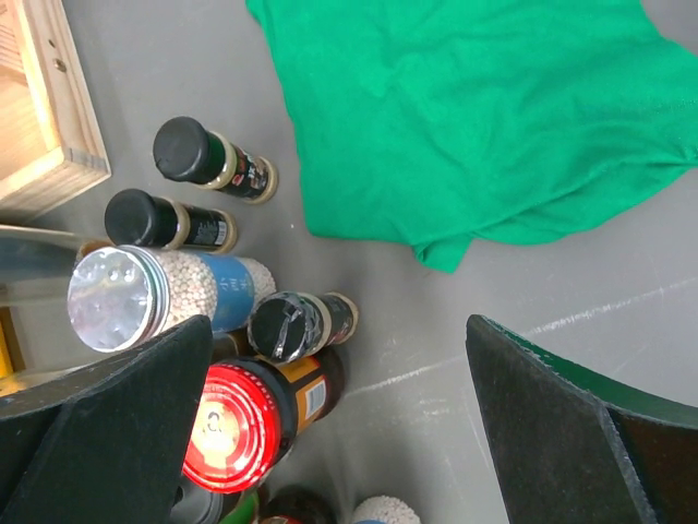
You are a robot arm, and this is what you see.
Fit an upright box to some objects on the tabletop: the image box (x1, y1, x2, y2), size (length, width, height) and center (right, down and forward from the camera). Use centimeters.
1. spice jar with black lid: [248, 291, 359, 365]; [4.2, 3.9, 10.8]; [-2.3, 3.9, 29.4] cm
2. spice jar with black lid: [153, 117, 278, 204]; [3.9, 3.8, 10.6]; [-9.1, -6.9, 31.8] cm

